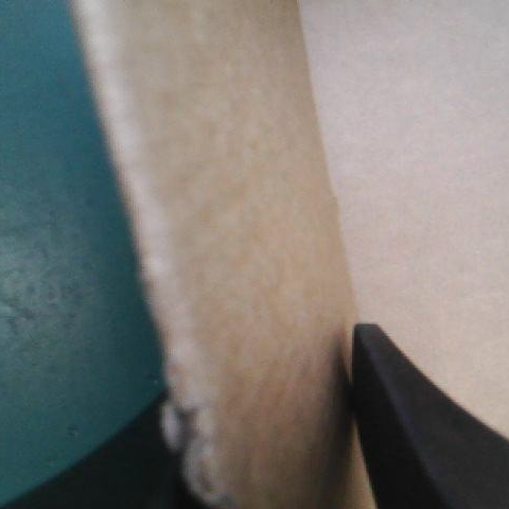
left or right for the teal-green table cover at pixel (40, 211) Left
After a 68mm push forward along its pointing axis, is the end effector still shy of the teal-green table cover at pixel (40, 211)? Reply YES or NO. NO
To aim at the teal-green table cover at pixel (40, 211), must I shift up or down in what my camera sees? Up
